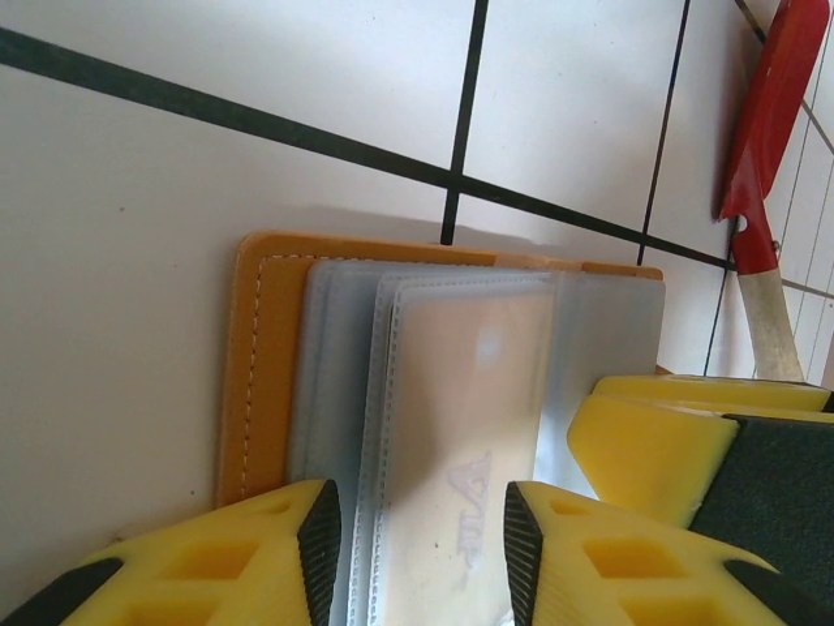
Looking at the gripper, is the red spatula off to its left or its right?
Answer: right
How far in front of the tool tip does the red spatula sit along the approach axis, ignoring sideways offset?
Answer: about 168 millimeters
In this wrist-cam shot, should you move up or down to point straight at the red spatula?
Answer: up
